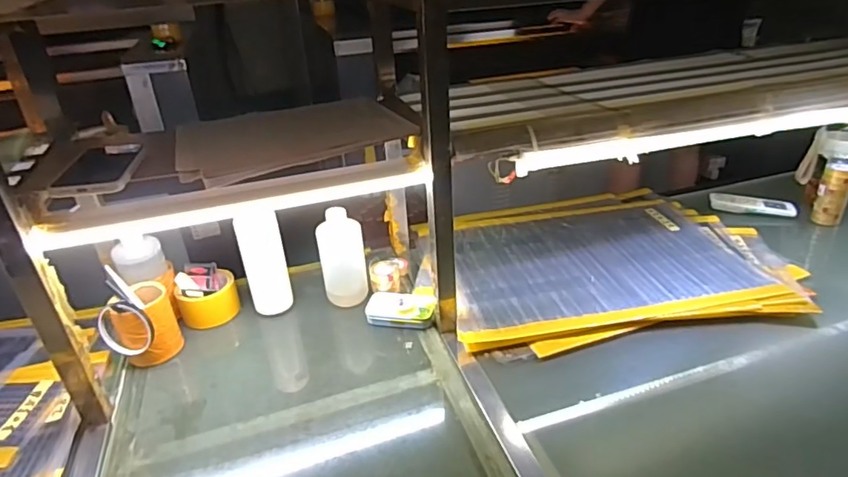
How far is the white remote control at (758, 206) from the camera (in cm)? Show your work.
Opposite edges: (708, 201), (797, 211)
Physical size across the view ≈ 19.3 cm
Size in the image = sqrt((797 - 708)^2 + (211 - 201)^2) = 90 px
Focal length ≈ 540 px
Distance = focal length * physical size / size in the image = 540 * 19.3 / 90 = 115.8 cm
